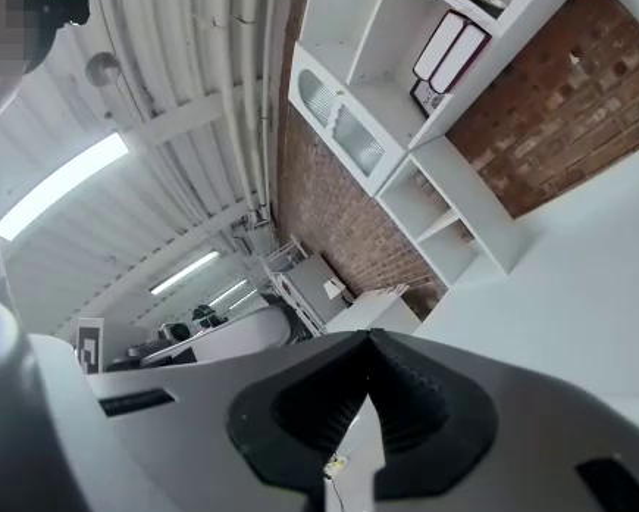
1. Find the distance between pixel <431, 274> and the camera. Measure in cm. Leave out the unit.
137
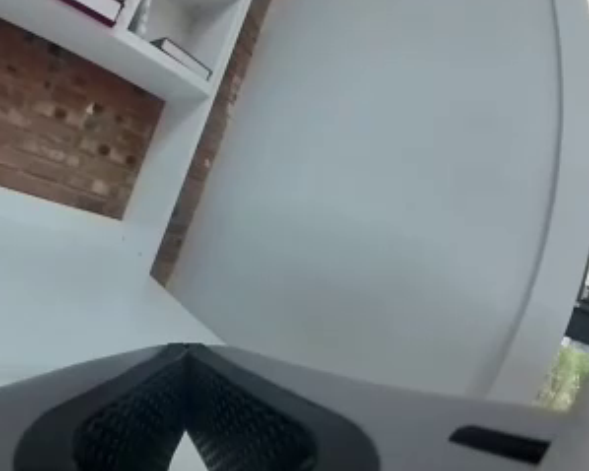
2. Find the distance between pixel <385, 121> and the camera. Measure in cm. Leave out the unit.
87
